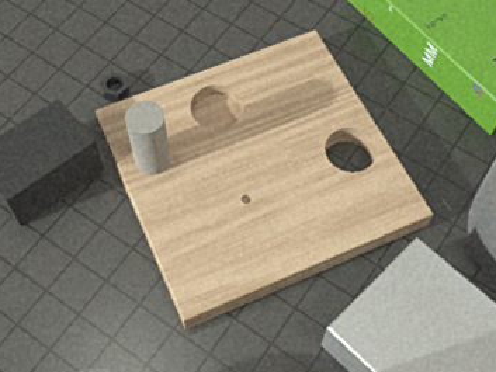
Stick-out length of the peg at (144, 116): 37 mm
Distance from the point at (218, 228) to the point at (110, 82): 104 mm
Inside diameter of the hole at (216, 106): 26 mm
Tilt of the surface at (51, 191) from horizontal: 90°
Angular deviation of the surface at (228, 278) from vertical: 90°
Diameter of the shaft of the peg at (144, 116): 17 mm
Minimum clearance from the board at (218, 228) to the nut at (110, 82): 8 mm
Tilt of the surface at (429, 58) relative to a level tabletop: 90°
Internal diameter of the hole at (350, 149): 24 mm
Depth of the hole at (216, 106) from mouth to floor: 9 mm
